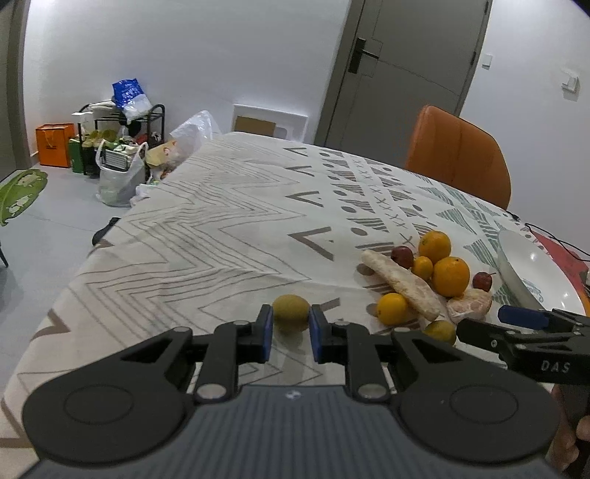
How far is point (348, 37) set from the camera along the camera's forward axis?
4.011 feet

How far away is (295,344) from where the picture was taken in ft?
0.558

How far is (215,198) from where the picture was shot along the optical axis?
11.12 inches

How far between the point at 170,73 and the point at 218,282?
5.786 feet

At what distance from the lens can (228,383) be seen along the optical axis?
0.206ft

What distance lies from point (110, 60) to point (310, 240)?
2.040 metres

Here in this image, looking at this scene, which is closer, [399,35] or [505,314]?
[505,314]

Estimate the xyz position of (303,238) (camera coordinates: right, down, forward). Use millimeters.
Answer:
(10, -7, 254)

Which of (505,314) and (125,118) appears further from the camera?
(125,118)

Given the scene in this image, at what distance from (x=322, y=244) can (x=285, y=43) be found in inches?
61.03

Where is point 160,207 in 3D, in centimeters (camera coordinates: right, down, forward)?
(-13.2, -3.8, 25.0)

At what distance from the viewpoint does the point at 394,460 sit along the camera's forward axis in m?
0.036

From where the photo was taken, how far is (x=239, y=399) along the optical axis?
0.056m

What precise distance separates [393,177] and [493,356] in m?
0.350

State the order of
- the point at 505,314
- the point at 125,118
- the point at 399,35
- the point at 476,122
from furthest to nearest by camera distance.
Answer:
the point at 125,118 > the point at 476,122 > the point at 399,35 > the point at 505,314

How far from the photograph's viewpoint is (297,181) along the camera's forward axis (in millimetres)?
356

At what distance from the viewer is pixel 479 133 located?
72.6cm

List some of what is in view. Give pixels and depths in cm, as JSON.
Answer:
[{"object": "patterned tablecloth", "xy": [207, 235], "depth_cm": 23.2}, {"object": "small yellow-green fruit", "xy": [290, 312], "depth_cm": 15.8}]
